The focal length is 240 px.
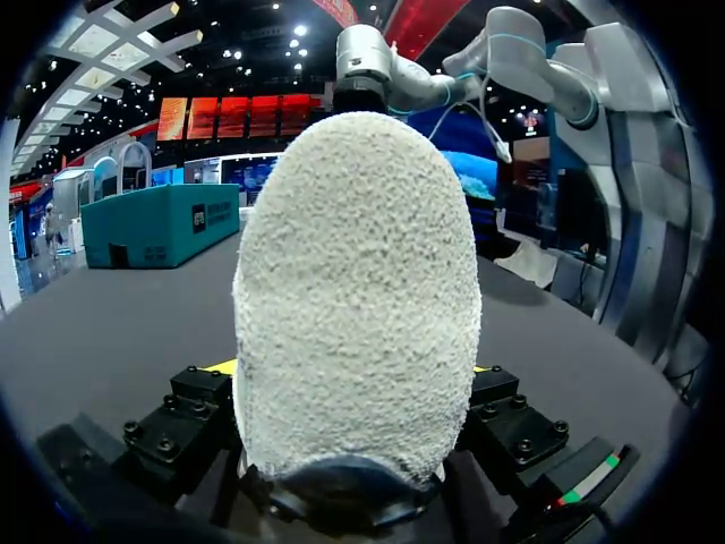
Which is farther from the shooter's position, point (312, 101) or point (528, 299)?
point (312, 101)

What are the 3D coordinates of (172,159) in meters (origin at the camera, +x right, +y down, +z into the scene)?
(-4.278, -2.633, 3.960)

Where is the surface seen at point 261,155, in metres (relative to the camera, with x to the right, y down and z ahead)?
(-2.103, -2.590, 4.652)

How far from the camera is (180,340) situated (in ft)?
0.523

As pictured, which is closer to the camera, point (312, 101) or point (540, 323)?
point (540, 323)

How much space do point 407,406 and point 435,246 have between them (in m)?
0.036

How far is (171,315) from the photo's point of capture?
0.192 m

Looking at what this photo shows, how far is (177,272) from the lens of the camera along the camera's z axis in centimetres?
30.7

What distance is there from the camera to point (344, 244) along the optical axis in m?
0.049

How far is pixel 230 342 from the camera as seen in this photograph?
6.71 inches

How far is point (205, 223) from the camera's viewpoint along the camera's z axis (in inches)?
16.84

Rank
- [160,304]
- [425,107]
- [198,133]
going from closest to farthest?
[160,304] < [425,107] < [198,133]

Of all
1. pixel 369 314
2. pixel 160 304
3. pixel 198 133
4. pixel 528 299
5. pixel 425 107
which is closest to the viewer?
pixel 369 314

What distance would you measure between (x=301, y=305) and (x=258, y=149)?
569.3 centimetres

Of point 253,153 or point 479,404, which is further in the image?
point 253,153

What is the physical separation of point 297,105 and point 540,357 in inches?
233.75

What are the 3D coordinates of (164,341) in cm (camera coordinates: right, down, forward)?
(-16.5, 6.1, 15.3)

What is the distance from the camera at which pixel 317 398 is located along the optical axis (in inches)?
1.74

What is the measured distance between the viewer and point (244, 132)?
4.320 meters

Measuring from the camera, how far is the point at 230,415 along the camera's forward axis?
63 mm

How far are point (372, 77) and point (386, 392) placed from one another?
15.72 inches

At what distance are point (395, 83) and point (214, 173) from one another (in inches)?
218.32
